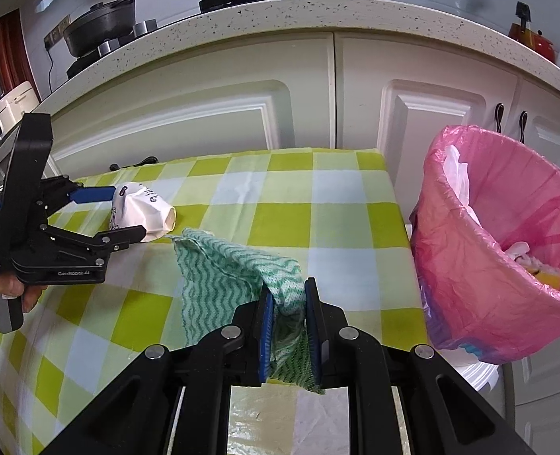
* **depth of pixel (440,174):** 6.0 inches
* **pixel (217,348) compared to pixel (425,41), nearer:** Pixel (217,348)
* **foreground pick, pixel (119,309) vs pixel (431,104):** Pixel (119,309)
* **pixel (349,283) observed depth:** 7.2 inches
